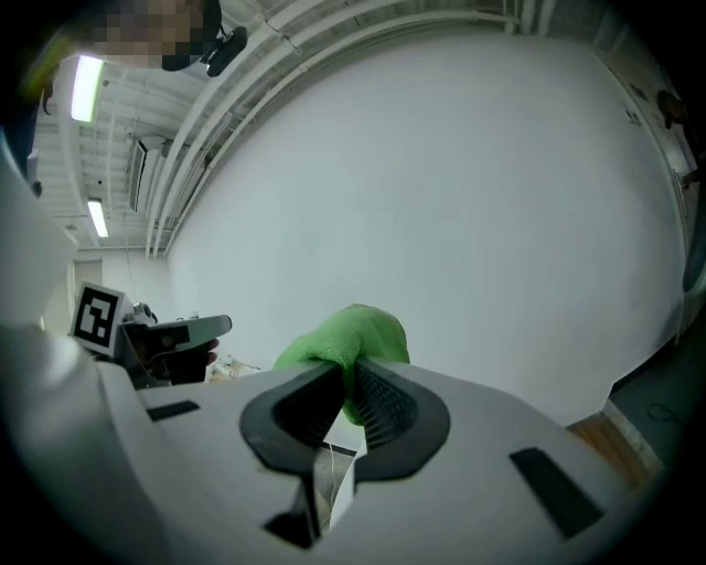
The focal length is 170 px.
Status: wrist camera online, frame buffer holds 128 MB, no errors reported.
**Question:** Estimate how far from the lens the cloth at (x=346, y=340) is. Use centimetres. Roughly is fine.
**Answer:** approx. 10 cm

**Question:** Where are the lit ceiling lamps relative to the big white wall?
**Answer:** The lit lamps are on the ceiling, to the left of the big white wall.

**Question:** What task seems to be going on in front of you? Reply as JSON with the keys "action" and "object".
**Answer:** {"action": "gripping and holding up", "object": "soft green fabric item"}

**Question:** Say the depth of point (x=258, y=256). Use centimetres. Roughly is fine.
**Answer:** approx. 101 cm

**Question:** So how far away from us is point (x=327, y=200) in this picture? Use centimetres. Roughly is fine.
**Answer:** approx. 76 cm

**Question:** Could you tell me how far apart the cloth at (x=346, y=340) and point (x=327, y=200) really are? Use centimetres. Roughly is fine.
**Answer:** approx. 79 cm

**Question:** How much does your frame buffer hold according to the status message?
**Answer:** The frame buffer holds 128 MB.

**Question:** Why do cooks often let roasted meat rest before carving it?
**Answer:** Resting lets the juices settle back through the meat so that less runs out when it is cut.

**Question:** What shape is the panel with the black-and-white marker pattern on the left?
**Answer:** The marker panel is roughly square.

